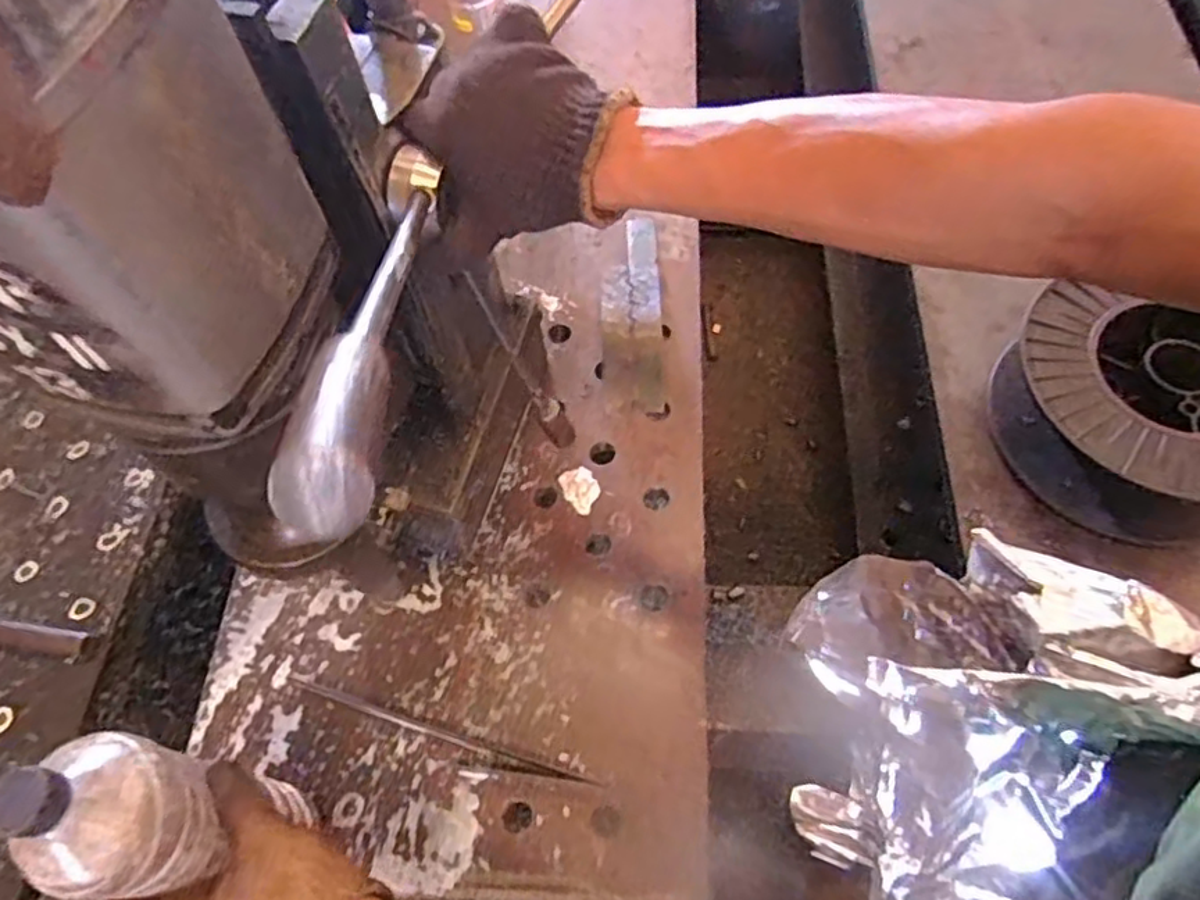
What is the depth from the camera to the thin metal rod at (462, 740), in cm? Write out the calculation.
Edge pixels: (294, 678), (597, 784)
Real span across the view ~ 27.2 cm
Apparent span = sqrt((597 - 294)**2 + (784 - 678)**2) = 321 px
Focal length ~ 800 px
Distance from the camera = focal length * real span / apparent span = 800 * 27.2 / 321 = 67.8 cm
